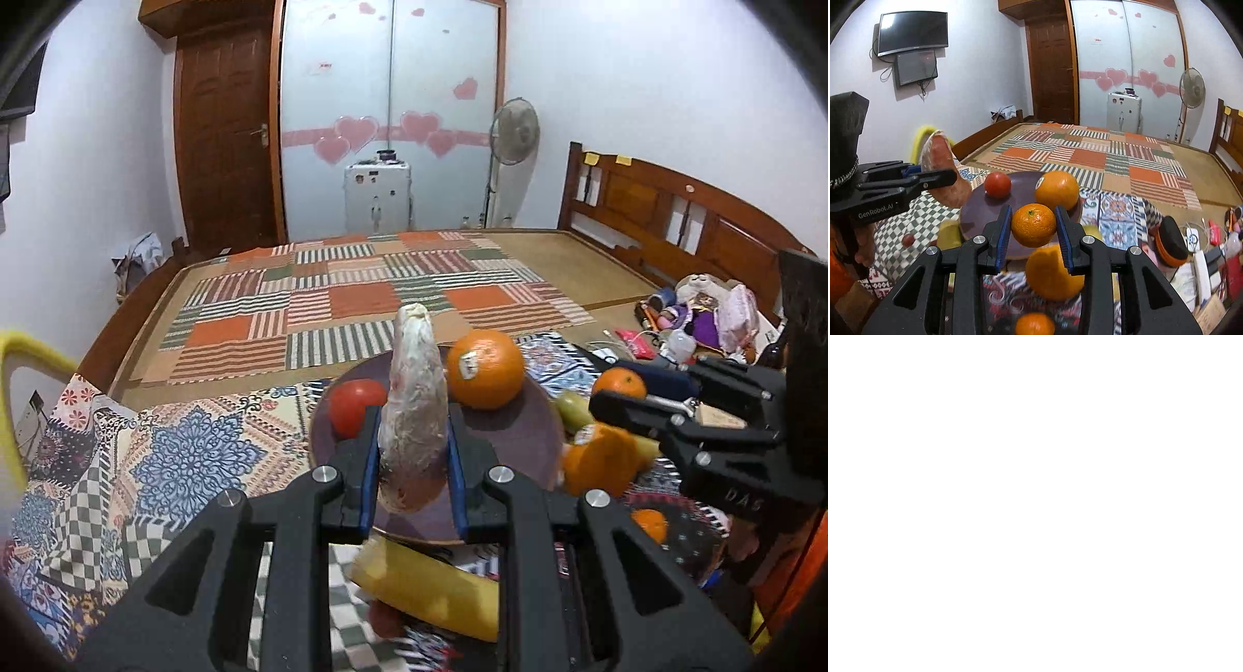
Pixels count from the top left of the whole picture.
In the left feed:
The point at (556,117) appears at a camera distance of 1.40 meters.
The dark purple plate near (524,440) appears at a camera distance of 0.23 meters.
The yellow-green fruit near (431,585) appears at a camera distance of 0.12 meters.
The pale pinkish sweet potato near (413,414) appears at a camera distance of 0.09 meters.
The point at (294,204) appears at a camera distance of 1.84 meters.
